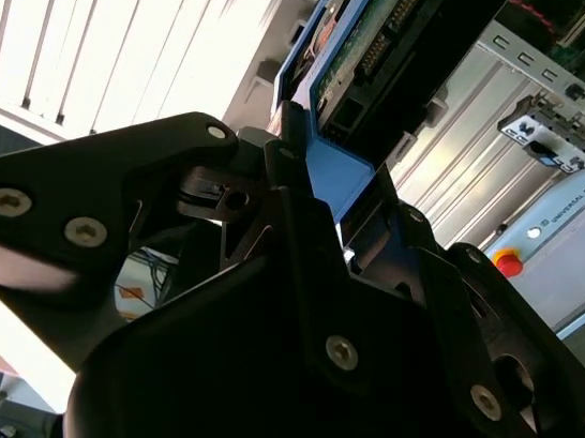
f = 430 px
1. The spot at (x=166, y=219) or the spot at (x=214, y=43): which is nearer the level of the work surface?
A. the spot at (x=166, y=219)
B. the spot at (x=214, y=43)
B
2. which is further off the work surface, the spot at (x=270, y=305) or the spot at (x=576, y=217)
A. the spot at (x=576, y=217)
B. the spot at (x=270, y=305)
B
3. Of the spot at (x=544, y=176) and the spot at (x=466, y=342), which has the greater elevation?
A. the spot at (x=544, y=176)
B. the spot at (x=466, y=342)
B
